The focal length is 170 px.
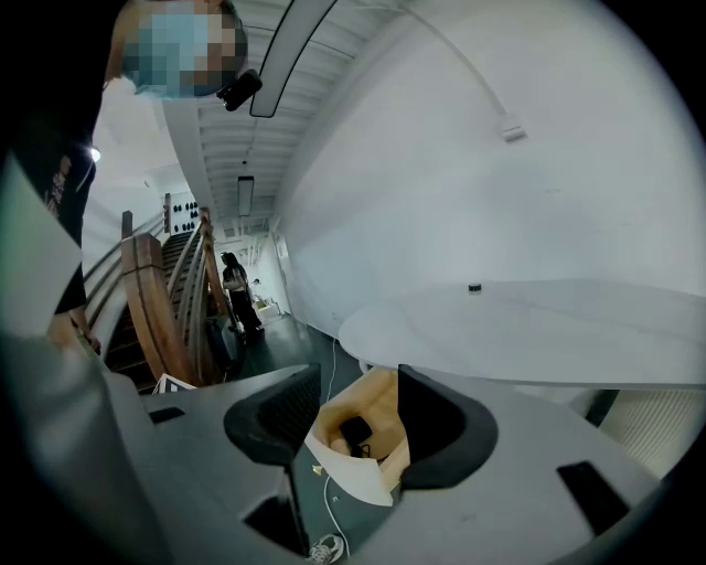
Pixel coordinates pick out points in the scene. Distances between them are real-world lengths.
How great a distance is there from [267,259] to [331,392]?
3994 millimetres

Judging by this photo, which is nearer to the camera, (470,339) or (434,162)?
(470,339)

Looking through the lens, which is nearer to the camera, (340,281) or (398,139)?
(398,139)

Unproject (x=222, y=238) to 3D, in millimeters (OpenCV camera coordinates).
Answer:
(-3304, -1097, 3410)

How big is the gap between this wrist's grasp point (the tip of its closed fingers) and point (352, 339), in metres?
0.34

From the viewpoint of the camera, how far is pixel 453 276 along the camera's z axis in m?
0.72

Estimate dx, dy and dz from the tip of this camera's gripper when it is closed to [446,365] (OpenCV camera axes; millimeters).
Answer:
(160, 86, 137)

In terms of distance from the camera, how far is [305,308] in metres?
2.72

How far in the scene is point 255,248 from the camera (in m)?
4.07

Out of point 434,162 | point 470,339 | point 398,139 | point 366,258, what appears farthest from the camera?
point 366,258

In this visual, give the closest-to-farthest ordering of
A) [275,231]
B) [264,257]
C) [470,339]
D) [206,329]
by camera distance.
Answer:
[470,339]
[206,329]
[275,231]
[264,257]

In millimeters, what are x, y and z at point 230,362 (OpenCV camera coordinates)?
(-1442, 913, 1538)

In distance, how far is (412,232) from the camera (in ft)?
2.78

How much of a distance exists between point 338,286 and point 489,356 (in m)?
1.46

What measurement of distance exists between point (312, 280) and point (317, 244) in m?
0.55

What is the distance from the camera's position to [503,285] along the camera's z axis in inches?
20.20

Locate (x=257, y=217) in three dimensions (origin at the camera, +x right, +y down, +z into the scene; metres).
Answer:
(-2.082, -1.386, 3.108)

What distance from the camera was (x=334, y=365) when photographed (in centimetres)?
157.2

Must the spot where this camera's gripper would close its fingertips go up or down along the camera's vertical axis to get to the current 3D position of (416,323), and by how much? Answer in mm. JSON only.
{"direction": "down", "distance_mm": 59}

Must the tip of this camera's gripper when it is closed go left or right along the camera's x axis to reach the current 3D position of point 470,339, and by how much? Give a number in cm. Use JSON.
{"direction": "right", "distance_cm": 24.2}

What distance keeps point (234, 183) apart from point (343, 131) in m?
2.05

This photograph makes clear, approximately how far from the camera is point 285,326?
3.18 metres

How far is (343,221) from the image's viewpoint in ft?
4.30

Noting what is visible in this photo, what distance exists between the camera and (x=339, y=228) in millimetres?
1383

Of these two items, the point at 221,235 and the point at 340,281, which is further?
the point at 221,235

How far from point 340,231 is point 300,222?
0.94m

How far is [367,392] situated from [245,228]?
4385 mm
